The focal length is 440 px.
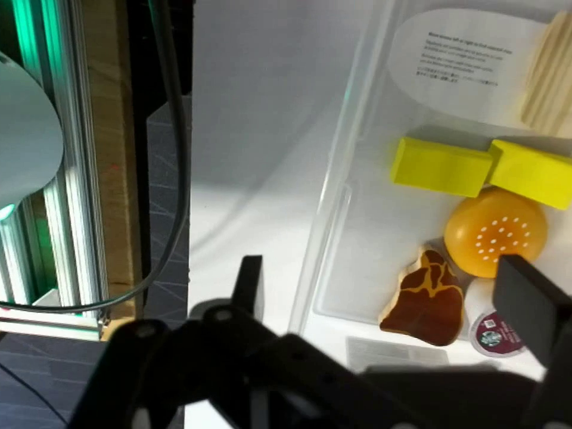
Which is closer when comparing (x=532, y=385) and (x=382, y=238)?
(x=532, y=385)

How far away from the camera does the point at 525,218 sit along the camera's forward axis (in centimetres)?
29.7

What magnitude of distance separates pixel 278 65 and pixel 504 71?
0.14 meters

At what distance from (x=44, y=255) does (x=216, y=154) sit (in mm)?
301

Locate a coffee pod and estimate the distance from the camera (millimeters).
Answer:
(493, 333), 331 millimeters

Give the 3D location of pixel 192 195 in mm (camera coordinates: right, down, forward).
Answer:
(-68, -14, 320)

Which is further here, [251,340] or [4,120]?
[4,120]

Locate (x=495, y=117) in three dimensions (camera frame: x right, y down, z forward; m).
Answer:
(0.136, -0.063, 0.280)

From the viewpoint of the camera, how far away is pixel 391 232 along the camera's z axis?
12.84 inches

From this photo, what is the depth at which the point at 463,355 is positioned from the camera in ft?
1.26

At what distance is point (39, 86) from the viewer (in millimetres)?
383

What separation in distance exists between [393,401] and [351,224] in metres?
0.25

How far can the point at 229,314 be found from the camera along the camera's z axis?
0.375 ft

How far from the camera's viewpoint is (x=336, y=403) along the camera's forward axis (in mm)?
76

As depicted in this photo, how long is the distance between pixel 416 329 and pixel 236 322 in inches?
10.29

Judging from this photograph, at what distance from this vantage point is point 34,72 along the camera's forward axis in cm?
38.1

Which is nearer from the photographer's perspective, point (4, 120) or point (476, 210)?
point (476, 210)

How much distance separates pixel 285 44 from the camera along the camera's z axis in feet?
0.87
